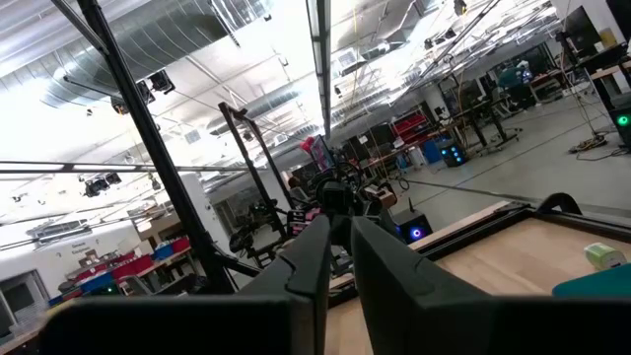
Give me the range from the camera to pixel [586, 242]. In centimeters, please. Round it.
52 centimeters
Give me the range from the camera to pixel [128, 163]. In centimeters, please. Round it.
493 centimeters
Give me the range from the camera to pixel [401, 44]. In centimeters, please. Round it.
526 centimeters
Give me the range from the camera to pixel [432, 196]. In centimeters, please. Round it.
495 centimeters
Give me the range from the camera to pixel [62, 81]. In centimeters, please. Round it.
246 centimeters
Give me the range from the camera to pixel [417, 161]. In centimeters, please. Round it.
633 centimeters
